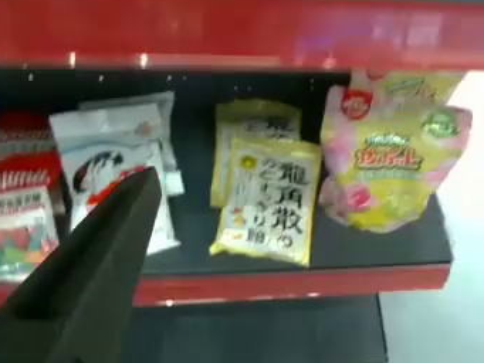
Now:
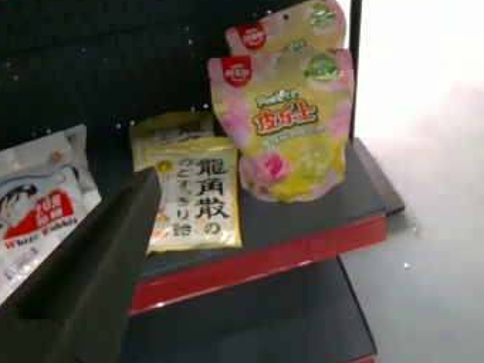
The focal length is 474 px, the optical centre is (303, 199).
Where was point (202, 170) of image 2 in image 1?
[284, 176]
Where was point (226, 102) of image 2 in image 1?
[335, 130]
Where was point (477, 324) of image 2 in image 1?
[482, 354]
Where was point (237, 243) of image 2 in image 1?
[305, 262]
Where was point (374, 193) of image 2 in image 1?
[444, 244]
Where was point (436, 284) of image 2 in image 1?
[453, 306]
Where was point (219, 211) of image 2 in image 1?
[294, 225]
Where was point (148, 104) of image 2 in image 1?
[241, 88]
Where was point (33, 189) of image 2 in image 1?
[119, 158]
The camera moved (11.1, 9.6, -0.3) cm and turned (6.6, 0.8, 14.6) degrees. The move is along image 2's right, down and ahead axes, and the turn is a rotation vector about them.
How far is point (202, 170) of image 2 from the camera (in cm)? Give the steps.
Same point in image 1: (284, 176)
Lens distortion: small
With the camera's turn undone = (284, 176) rotated by (-6.6, -0.8, -14.6) degrees = (279, 236)
Shift in x = 279 - 202 = 77 px
Pixels from centre = 279 - 303 = -24 px
Depth = (focal length * move right - pixels from centre * move ahead) / shift = (474 * 11.1 - (-24) * (-0.3)) / 77 = (5261.4 - 7.2) / 77 = 5254.2 / 77 = 68.2 cm
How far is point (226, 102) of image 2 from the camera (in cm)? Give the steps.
Same point in image 1: (335, 130)
Lens distortion: small
With the camera's turn undone = (335, 130) rotated by (-6.6, -0.8, -14.6) degrees = (317, 180)
Shift in x = 317 - 226 = 91 px
Pixels from centre = 317 - 303 = 14 px
Depth = (focal length * move right - pixels from centre * move ahead) / shift = (474 * 11.1 - 14 * (-0.3)) / 91 = (5261.4 - (-4.2)) / 91 = 5265.6 / 91 = 57.9 cm
